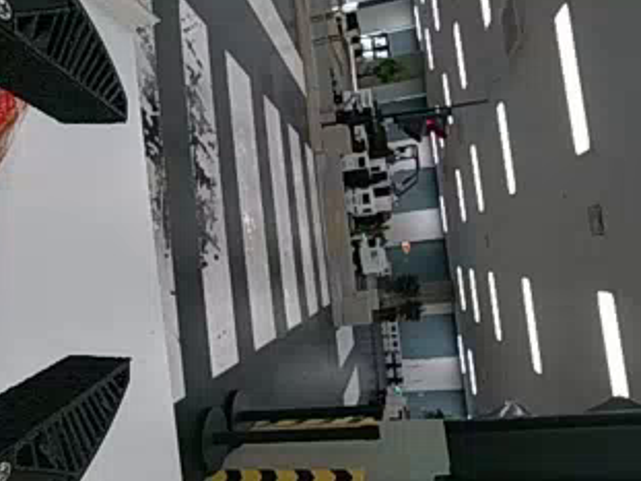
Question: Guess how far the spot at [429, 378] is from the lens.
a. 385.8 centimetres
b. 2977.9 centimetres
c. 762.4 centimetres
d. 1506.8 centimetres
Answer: d. 1506.8 centimetres

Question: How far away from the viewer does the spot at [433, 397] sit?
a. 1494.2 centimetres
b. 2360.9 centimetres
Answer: a. 1494.2 centimetres

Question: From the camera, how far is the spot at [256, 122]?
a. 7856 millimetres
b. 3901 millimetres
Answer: b. 3901 millimetres

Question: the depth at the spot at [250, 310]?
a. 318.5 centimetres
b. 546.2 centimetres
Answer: a. 318.5 centimetres

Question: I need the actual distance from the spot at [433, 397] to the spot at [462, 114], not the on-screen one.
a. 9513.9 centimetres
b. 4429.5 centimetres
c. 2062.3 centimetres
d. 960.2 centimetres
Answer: d. 960.2 centimetres

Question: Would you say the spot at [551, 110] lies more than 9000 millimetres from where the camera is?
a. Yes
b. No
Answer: b. No

